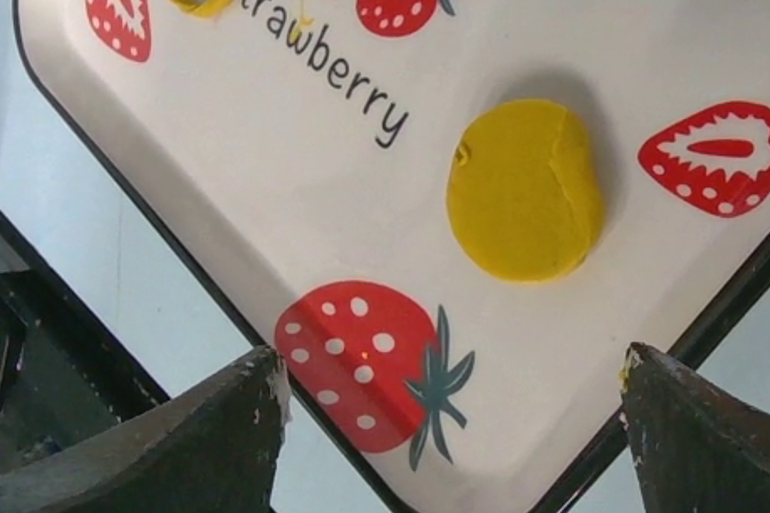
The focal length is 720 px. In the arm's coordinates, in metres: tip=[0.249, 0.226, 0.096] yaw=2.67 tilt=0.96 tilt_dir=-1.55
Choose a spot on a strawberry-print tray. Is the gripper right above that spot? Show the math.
Strawberry-print tray: pixel (749, 14)
Going straight down, the gripper lands at: (605, 316)
Gap right in the image ≈ 0.040 m
Gap up in the image ≈ 0.081 m
Image right, in the arm's axes = (cos(yaw), sin(yaw)) = (cos(2.67), sin(2.67)) = (-0.891, 0.454)
Image up, in the arm's axes = (-sin(yaw), cos(yaw)) = (-0.454, -0.891)
Move = gap right × image right + gap up × image up = 0.040 × (-0.891, 0.454) + 0.081 × (-0.454, -0.891) = (-0.072, -0.054) m
Target = tip + move = (0.249, 0.226) + (-0.072, -0.054) = (0.177, 0.172) m
Distance to move = √((-0.072)² + (-0.054)²) = 0.090 m
Lined up (within 0.02 m)? 0.090 ≥ 0.02, so no
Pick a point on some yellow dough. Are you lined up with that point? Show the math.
Yellow dough: pixel (520, 198)
Going straight down, the gripper lands at: (605, 316)
Gap right in the image ≈ -0.021 m
Gap up in the image ≈ 0.034 m
Image right, in the arm's axes = (cos(yaw), sin(yaw)) = (cos(2.67), sin(2.67)) = (-0.891, 0.454)
Image up, in the arm's axes = (-sin(yaw), cos(yaw)) = (-0.454, -0.891)
Move = gap right × image right + gap up × image up = -0.021 × (-0.891, 0.454) + 0.034 × (-0.454, -0.891) = (0.003, -0.040) m
Target = tip + move = (0.249, 0.226) + (0.003, -0.040) = (0.252, 0.186) m
Distance to move = √(0.003² + (-0.040)²) = 0.040 m
Lined up (within 0.02 m)? 0.040 ≥ 0.02, so no
